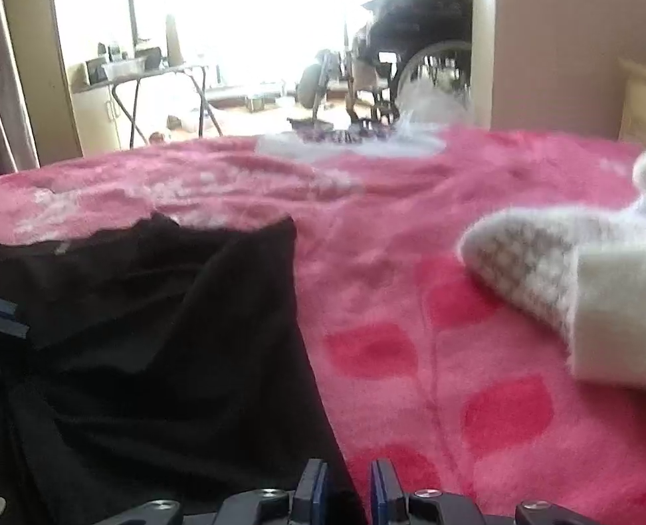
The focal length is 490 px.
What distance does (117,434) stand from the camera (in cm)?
19.0

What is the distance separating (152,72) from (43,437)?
6.142 feet

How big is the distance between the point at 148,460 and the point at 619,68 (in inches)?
58.82

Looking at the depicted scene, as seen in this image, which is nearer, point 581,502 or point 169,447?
point 581,502

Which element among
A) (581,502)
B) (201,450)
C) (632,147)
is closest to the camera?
(581,502)

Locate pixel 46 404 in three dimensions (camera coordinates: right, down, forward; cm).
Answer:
(-13.4, 6.2, 20.7)

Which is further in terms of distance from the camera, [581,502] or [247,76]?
[247,76]

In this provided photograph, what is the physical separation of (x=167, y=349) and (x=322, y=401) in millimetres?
82

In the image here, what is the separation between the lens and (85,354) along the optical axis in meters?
0.239

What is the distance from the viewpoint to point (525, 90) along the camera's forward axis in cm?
131.2

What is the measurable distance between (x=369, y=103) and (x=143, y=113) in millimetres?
1080

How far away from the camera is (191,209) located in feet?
1.286

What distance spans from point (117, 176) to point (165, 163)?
5.3 centimetres

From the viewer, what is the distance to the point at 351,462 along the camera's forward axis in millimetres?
183

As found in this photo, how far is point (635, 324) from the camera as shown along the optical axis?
0.191 meters

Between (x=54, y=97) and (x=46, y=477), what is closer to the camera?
(x=46, y=477)

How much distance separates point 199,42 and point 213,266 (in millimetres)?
1985

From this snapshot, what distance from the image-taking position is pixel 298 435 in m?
0.188

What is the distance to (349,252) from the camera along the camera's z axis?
1.072 feet

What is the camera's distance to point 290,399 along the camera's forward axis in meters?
0.206

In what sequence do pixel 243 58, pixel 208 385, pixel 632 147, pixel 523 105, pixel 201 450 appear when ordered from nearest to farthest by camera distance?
pixel 201 450 < pixel 208 385 < pixel 632 147 < pixel 523 105 < pixel 243 58

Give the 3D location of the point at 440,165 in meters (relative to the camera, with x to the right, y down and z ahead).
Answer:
(0.106, -0.091, 0.443)

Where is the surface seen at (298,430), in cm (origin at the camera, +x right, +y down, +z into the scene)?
(-1.0, 6.6, 19.0)
